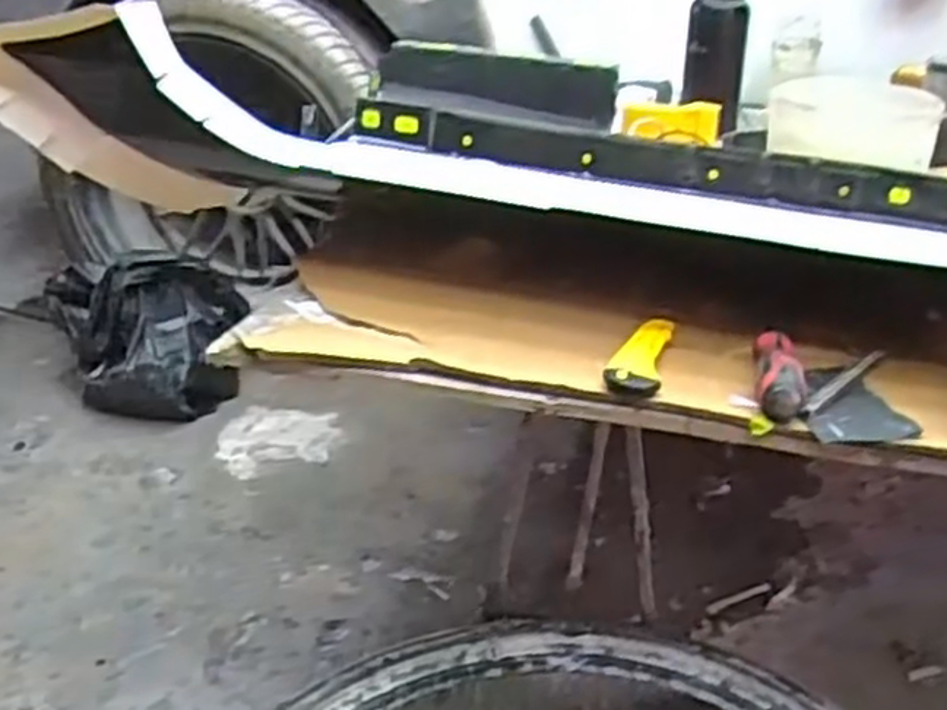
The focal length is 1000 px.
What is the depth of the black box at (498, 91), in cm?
139.4
